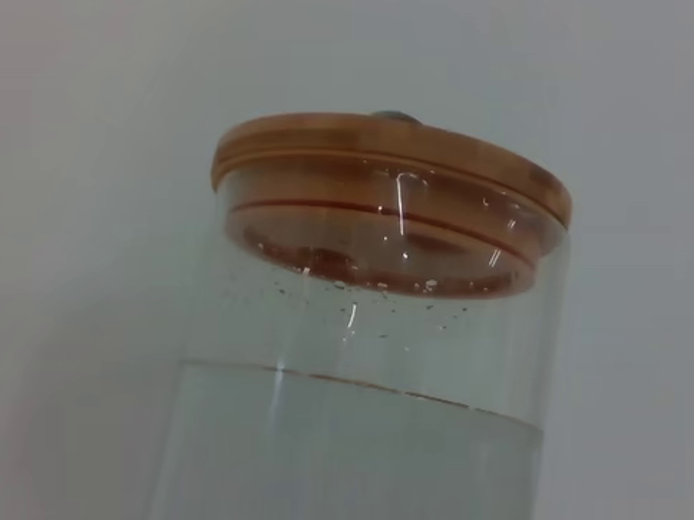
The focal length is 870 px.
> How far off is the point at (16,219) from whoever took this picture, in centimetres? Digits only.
42.5
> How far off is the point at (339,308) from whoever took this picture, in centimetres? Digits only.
36.0
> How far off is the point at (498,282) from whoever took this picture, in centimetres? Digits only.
37.0
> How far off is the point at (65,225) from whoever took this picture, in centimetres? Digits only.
43.1
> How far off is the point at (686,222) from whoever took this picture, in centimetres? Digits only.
53.4
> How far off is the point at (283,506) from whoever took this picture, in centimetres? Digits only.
32.3
